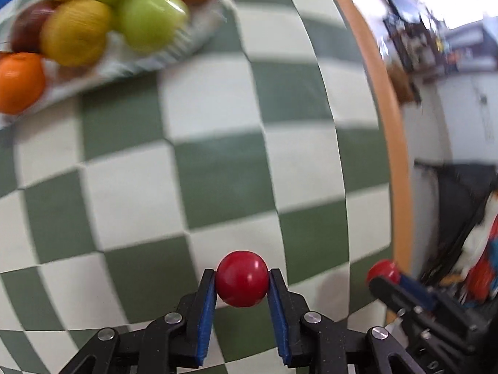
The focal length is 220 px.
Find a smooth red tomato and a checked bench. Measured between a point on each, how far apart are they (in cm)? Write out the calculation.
Smooth red tomato: at (242, 278), depth: about 11.1 cm
Checked bench: at (224, 173), depth: about 19.7 cm
Offset across the image: about 7.2 cm
Depth offset = 19.7 - 11.1 = 8.6 cm
Straight-line distance = sqrt(offset across the image^2 + depth offset^2) = sqrt(7.2^2 + 8.6^2) = 11.2 cm
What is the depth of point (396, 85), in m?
0.905
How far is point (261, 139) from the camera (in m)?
0.200
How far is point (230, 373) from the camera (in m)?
0.229
